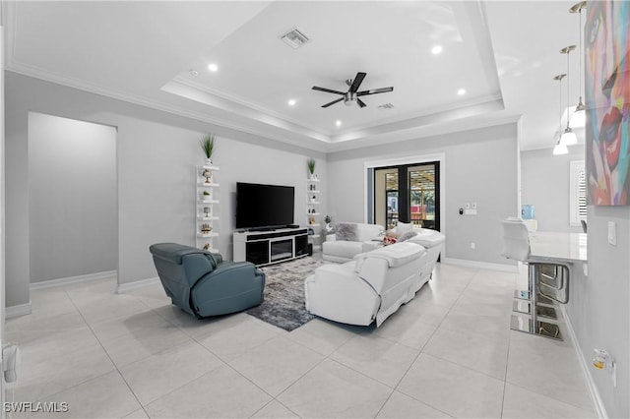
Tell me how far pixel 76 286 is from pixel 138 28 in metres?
3.99

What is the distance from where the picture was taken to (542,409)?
171cm

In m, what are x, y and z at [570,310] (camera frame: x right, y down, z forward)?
(2.60, 1.03, 2.79)

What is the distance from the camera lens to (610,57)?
1269 millimetres

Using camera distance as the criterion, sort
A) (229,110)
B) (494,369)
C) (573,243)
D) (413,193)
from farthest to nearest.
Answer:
(413,193), (229,110), (573,243), (494,369)

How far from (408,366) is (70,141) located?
232 inches

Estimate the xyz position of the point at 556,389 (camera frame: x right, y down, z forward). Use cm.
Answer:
(167, 124, 190)

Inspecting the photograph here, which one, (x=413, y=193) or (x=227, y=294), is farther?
(x=413, y=193)

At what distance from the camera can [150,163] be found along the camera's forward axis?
430cm

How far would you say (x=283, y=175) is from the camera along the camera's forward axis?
6.59 m

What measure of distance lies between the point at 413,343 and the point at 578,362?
125 centimetres

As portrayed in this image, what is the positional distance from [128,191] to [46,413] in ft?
9.87

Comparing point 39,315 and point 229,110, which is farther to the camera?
point 229,110

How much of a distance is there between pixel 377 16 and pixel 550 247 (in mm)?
2942

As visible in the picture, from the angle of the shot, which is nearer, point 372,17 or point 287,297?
point 372,17

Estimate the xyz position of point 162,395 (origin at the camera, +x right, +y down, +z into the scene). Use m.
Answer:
(-1.02, 1.25, 1.84)

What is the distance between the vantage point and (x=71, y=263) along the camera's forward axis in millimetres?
4516

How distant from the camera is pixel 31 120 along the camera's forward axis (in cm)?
426

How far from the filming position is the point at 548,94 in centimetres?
398

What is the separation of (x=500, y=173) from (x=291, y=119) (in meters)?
4.30

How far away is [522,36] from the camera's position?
267cm

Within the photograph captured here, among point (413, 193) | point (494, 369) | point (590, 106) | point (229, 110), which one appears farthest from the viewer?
point (413, 193)

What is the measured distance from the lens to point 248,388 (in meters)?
1.91
